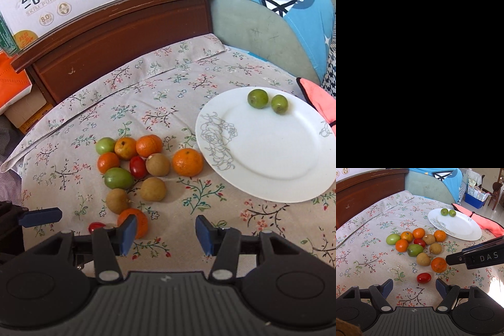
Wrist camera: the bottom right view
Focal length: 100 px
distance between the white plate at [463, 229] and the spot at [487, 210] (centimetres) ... 215
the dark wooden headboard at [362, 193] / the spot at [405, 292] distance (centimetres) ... 36
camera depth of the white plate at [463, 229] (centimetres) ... 31
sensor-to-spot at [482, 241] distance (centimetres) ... 29
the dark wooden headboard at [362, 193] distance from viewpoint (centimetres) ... 26
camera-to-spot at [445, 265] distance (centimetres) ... 19
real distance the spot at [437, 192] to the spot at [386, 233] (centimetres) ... 39
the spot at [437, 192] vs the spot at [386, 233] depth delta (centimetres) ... 20
